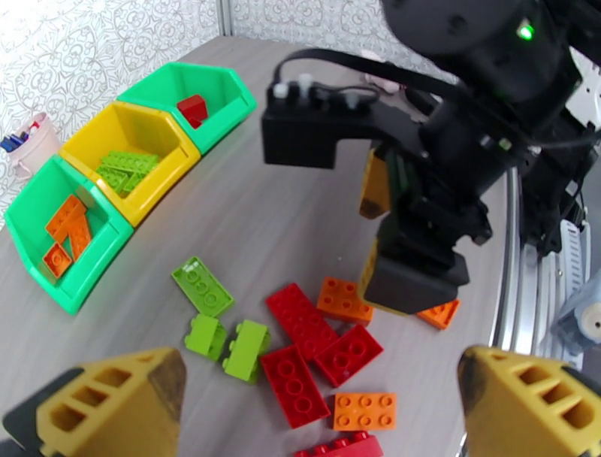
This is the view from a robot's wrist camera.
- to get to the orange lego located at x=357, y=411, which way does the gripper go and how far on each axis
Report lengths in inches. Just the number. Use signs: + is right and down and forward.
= (+1.2, +5.5, +2.2)
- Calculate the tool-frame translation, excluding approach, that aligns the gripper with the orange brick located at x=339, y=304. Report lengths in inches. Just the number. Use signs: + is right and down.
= (+0.7, +3.9)
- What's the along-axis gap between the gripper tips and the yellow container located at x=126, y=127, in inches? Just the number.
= 13.5
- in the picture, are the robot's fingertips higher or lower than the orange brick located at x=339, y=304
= lower
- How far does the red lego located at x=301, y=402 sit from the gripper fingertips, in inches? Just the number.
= 5.8
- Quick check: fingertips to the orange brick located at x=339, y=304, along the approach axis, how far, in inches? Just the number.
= 5.5
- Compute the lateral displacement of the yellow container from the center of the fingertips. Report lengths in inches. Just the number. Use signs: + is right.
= -10.8
